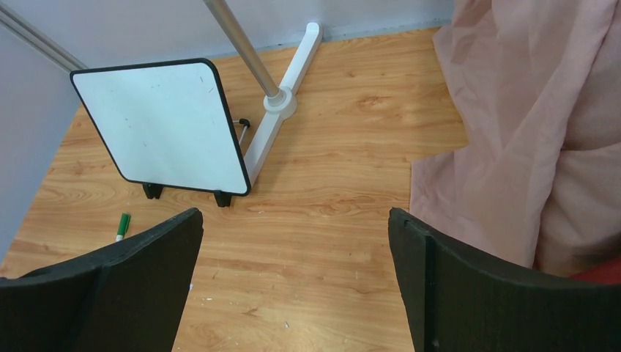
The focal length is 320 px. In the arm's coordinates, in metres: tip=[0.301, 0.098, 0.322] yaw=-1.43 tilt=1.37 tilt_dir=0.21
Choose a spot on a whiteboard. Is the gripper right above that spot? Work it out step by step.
Whiteboard: pixel (156, 106)
Where the gripper would land: (374, 296)
Offset right in the picture ~ -0.276 m
Offset up in the picture ~ 0.251 m
Picture right, in the arm's axes = (cos(yaw), sin(yaw)) = (cos(-1.43), sin(-1.43)) = (0.140, -0.990)
Picture up, in the arm's axes = (-sin(yaw), cos(yaw)) = (0.990, 0.140)
Move = offset right * picture right + offset up * picture up = -0.276 * (0.140, -0.990) + 0.251 * (0.990, 0.140) = (0.210, 0.308) m
Goal = tip + move = (0.301, 0.098) + (0.210, 0.308) = (0.511, 0.406) m
Length of the move = sqrt(0.210**2 + 0.308**2) = 0.373 m
Lined up (within 0.02 m)? 0.373 >= 0.02, so no
